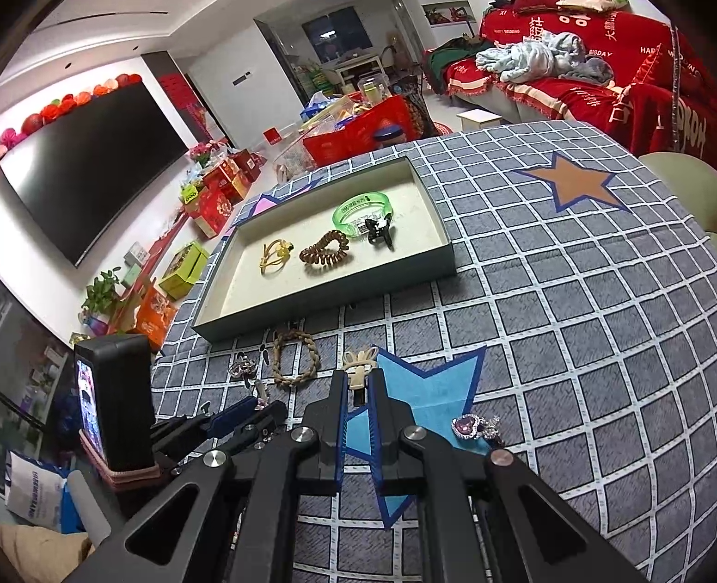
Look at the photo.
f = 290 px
How much farther the spot at (x=324, y=350) is than the spot at (x=321, y=481) from the camera: 18 centimetres.
Along the depth axis, the spot at (x=236, y=235) lies beyond the spot at (x=462, y=255) by 17 centimetres.
Of the spot at (x=263, y=263) and the spot at (x=336, y=127), the shallower in depth is the spot at (x=263, y=263).
In this image, the depth of the spot at (x=419, y=212) is roughly 31 centimetres.
The direct distance between the spot at (x=321, y=481) and the spot at (x=462, y=255) works out to 23 centimetres.
The segment joining the spot at (x=419, y=212) and the spot at (x=336, y=127) has a length of 77 centimetres.
